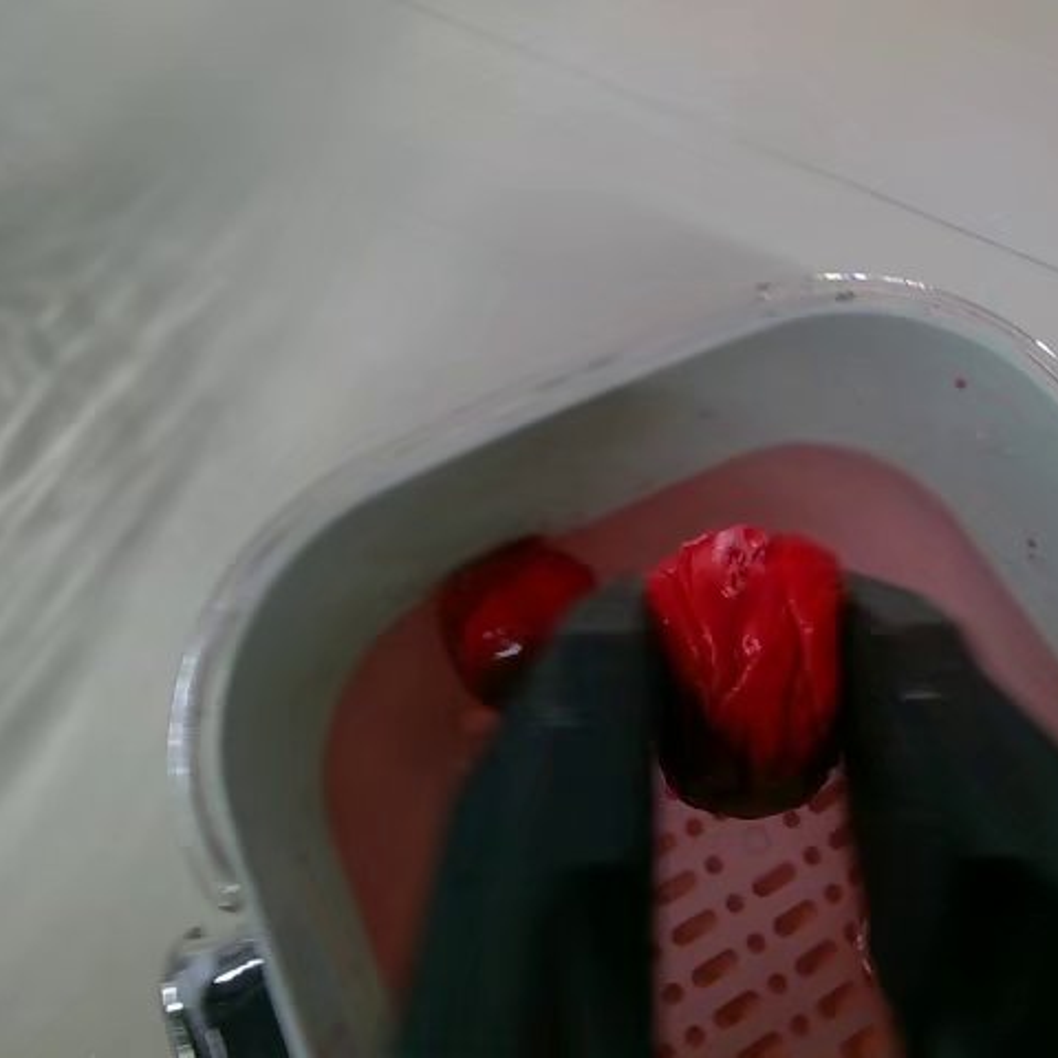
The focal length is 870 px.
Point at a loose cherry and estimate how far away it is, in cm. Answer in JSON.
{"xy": [746, 664], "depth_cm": 7.8}
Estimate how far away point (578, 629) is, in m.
0.08
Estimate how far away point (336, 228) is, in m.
0.23
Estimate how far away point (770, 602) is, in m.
0.08
